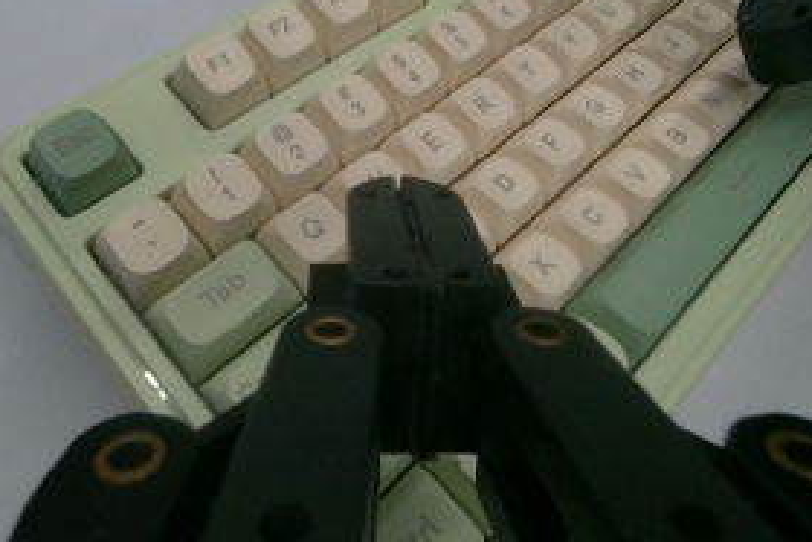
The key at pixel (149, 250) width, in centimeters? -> The width of the key at pixel (149, 250) is 1.8 centimeters.
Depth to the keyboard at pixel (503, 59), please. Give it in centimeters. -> In this image, the depth of the keyboard at pixel (503, 59) is roughly 16.8 centimeters.
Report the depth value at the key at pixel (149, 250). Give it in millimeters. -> In this image, the depth of the key at pixel (149, 250) is roughly 126 millimeters.
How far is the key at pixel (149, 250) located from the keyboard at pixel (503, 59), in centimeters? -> Measured in 3D, the distance from the key at pixel (149, 250) to the keyboard at pixel (503, 59) is 10.4 centimeters.
